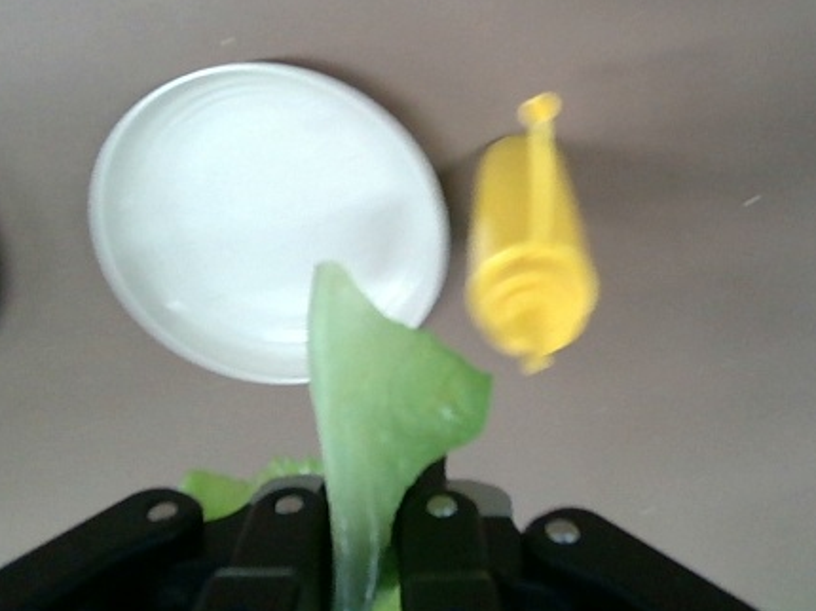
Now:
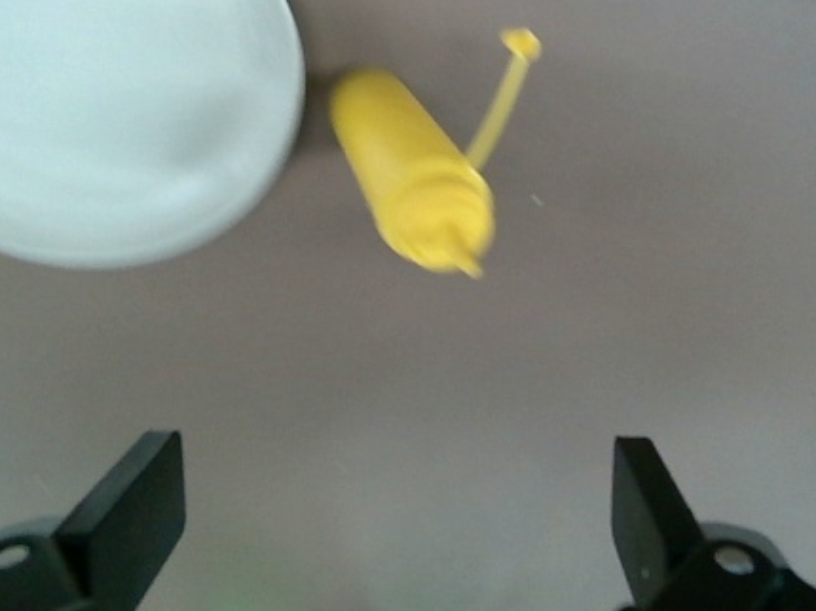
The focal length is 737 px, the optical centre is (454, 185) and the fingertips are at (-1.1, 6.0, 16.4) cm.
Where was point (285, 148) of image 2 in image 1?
[443, 238]
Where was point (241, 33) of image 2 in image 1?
[367, 153]
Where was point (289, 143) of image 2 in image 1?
[445, 232]
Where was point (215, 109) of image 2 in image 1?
[381, 221]
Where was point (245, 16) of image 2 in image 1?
[362, 138]
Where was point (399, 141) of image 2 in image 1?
[496, 228]
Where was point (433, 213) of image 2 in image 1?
[509, 305]
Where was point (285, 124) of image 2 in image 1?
[433, 218]
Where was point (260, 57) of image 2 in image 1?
[392, 167]
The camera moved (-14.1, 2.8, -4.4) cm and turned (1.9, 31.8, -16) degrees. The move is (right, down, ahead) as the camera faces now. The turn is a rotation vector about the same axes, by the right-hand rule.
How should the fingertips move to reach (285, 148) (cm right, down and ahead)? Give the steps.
In image 1: (443, 238)
Lens distortion: small
Without the rotation = (443, 238) rotated by (-1.9, -31.8, 16) degrees = (-36, 204)
Disparity in x = -36 - 285 = -321 px
Pixels from centre = -36 - 454 = -490 px
Depth = (focal length * move right - pixels from centre * move ahead) / disparity = (737 * (-14.1) - (-490) * (-4.4)) / (-321) = (-10391.7 - 2156) / (-321) = -12547.7 / (-321) = 39.1 cm
Right of the camera = (x - centre x) * depth / focal length = (285 - 454) * 39.1 / 737 = -9.0 cm
Down from the camera = (y - centre y) * depth / focal length = (148 - 185) * 39.1 / 737 = -2.0 cm
From the fingertips = (right, down, depth) - fingertips = (-9.0, -2.0, 39.1) - (-1.1, 6.0, 16.4) = (-7.9, -8.0, 22.7) cm
If I closed now, would that point be between the fingertips? no
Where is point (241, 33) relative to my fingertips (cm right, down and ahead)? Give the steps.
In image 1: (367, 153)
Lens distortion: small
Without the rotation = (367, 153) rotated by (-1.9, -31.8, 16) degrees = (-112, 76)
Disparity in x = -112 - 241 = -353 px
Pixels from centre = -112 - 454 = -566 px
Depth = (focal length * move right - pixels from centre * move ahead) / disparity = (737 * (-14.1) - (-566) * (-4.4)) / (-353) = (-10391.7 - 2490.4) / (-353) = -12882.1 / (-353) = 36.5 cm
Right of the camera = (x - centre x) * depth / focal length = (241 - 454) * 36.5 / 737 = -10.5 cm
Down from the camera = (y - centre y) * depth / focal length = (33 - 185) * 36.5 / 737 = -7.5 cm
From the fingertips = (right, down, depth) - fingertips = (-10.5, -7.5, 36.5) - (-1.1, 6.0, 16.4) = (-9.4, -13.5, 20.1) cm
If I closed now, would that point be between the fingertips? no
